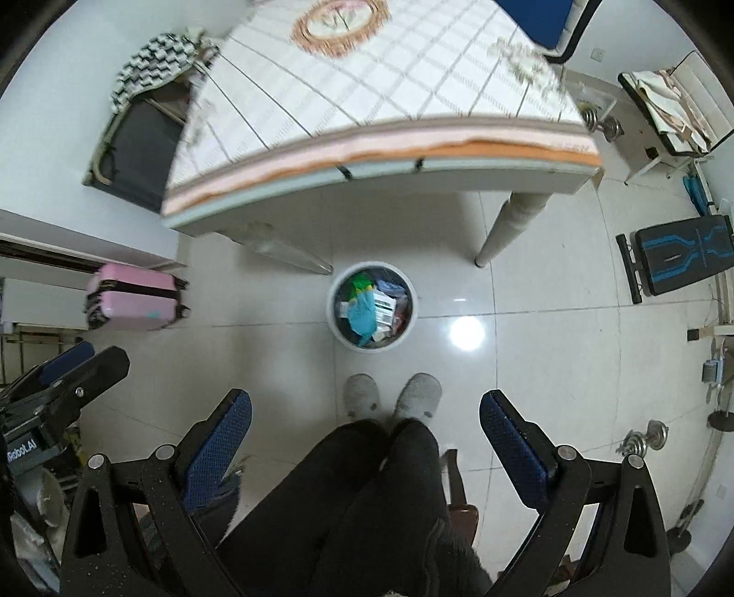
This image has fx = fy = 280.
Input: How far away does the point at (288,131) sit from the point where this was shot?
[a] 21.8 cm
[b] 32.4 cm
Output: [b] 32.4 cm
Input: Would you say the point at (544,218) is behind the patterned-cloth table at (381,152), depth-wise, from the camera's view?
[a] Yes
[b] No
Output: [a] Yes
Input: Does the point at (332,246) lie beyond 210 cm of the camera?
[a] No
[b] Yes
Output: [a] No
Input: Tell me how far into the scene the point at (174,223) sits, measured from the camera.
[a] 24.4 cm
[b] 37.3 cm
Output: [b] 37.3 cm
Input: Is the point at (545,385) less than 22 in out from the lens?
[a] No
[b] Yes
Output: [a] No
